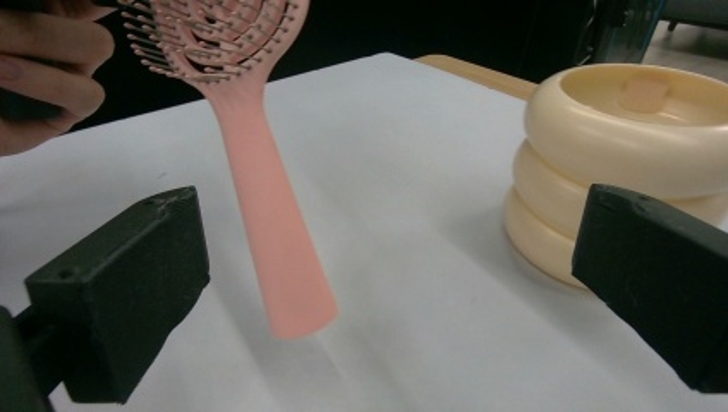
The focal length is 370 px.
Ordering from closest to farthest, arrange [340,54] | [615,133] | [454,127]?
[615,133] < [454,127] < [340,54]

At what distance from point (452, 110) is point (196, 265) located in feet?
1.191

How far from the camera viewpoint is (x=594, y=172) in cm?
16.6

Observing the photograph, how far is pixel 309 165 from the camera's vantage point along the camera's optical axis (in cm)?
32.8

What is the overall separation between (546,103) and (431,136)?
176 millimetres

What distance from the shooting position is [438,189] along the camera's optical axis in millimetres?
293

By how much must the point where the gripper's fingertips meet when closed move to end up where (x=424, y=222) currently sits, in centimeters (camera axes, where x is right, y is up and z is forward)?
(3.5, -0.5, 15.1)

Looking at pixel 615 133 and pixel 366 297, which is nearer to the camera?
pixel 615 133

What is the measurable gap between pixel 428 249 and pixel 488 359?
7.9 centimetres

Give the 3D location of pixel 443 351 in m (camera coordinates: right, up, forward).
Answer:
(0.040, -0.073, 0.186)

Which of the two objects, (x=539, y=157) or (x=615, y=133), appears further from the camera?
(x=539, y=157)

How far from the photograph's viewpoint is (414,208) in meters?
0.275

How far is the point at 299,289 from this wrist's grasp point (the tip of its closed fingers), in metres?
0.061

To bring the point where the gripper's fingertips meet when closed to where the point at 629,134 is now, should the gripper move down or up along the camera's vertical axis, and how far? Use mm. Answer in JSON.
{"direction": "up", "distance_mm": 36}

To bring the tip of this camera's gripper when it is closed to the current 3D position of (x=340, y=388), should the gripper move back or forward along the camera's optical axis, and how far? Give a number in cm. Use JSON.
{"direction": "forward", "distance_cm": 6.1}

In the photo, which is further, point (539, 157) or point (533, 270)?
point (533, 270)

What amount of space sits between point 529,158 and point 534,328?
0.091m

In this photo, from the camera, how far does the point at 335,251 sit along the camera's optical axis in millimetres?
245

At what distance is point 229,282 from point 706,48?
3.730m

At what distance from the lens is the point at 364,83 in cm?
47.7

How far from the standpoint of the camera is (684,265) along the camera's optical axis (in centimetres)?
6.5

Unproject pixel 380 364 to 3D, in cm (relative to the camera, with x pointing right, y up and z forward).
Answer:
(0.8, -7.8, 18.2)

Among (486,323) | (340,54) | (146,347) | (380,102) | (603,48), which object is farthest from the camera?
(603,48)

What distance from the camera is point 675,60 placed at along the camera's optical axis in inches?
99.38

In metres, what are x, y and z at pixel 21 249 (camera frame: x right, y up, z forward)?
(-0.237, -0.031, 0.257)

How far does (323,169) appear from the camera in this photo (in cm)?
32.3

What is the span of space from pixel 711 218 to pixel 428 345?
145mm
